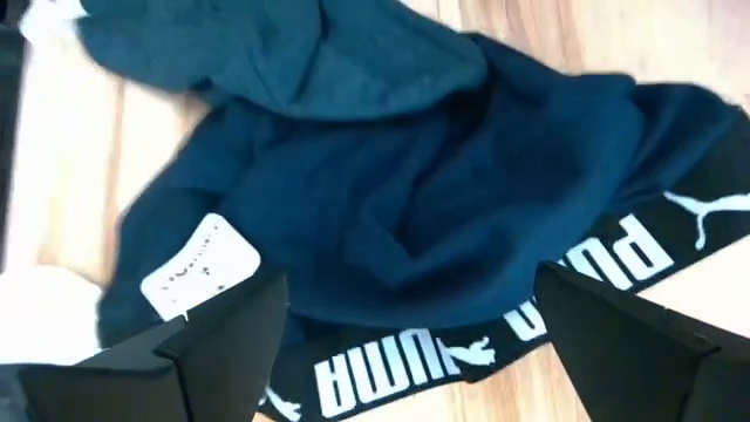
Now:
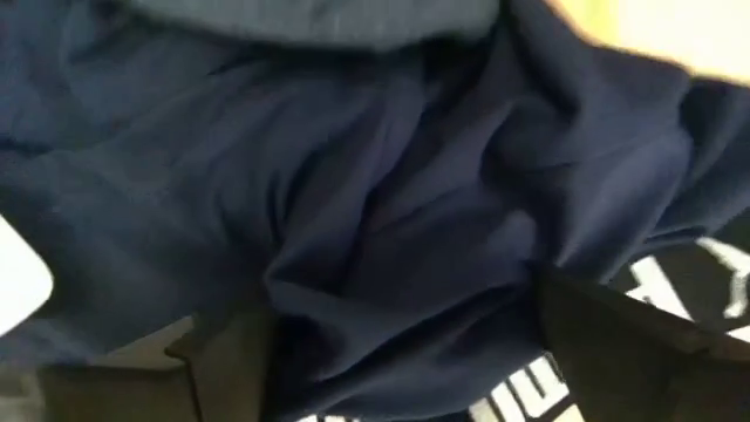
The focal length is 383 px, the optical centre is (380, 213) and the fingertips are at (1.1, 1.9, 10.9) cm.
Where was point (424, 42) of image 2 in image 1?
[444, 98]
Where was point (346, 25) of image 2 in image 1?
[398, 102]
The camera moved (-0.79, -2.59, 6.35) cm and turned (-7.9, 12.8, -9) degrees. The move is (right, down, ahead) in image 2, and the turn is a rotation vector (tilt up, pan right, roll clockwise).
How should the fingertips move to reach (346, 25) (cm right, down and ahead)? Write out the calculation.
Same point in image 1: (398, 102)
Lens distortion: small, but the parallax is too slight for a reliable depth
Depth ≈ 9.6 cm
Right of the camera = (x - centre x) * depth / focal length = (346 - 380) * 9.6 / 383 = -0.9 cm
Down from the camera = (y - centre y) * depth / focal length = (25 - 213) * 9.6 / 383 = -4.7 cm
Offset = (right, down, depth) - fingertips = (-0.9, -4.7, 9.6) - (1.1, 1.9, 10.9) = (-2.0, -6.6, -1.3) cm
Between the fingers? no
